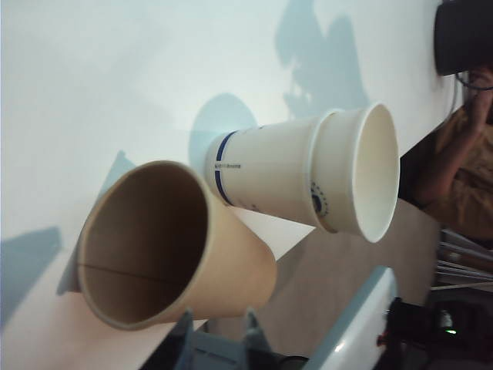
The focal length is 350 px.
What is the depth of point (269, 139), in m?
0.205
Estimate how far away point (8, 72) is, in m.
0.146
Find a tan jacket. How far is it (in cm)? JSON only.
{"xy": [464, 210], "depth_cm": 124.1}
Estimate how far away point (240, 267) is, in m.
0.169
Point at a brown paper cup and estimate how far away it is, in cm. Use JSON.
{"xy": [163, 250], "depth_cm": 21.1}
